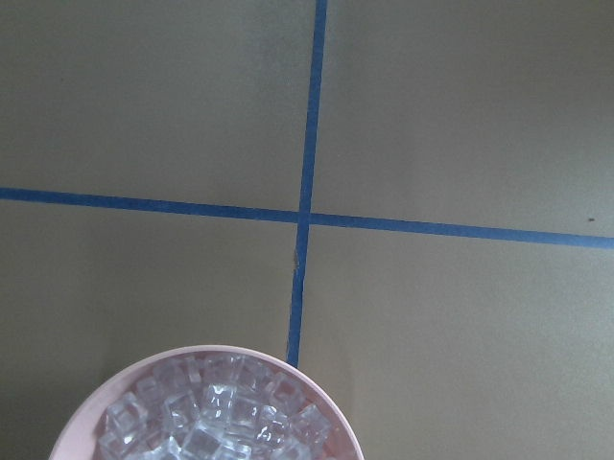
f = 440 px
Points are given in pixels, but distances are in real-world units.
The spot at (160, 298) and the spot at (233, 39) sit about 9.3 inches from each other.
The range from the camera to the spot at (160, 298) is 14.7 inches.
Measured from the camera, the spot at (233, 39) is 15.7 inches away.
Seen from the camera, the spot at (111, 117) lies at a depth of 15.2 inches.
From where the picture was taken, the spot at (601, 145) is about 16.2 inches away.
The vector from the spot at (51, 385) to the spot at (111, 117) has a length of 9.1 inches.
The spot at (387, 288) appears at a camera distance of 15.2 inches.
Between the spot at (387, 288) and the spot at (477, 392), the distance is 4.7 inches.
